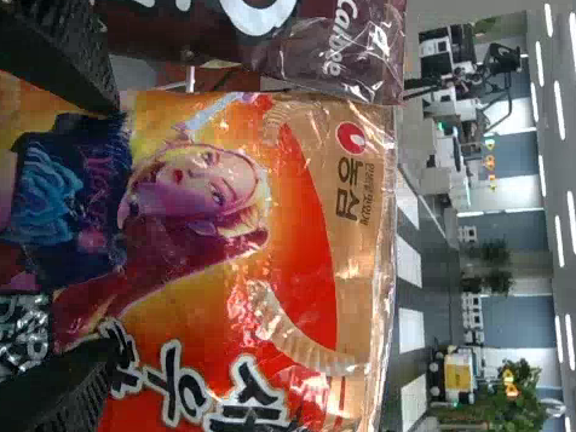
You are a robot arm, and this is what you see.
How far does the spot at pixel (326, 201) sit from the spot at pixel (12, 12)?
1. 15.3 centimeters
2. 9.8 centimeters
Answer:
2
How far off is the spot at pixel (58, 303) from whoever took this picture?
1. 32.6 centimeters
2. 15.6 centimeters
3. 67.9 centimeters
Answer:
2
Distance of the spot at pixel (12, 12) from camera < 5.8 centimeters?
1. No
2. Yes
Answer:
1
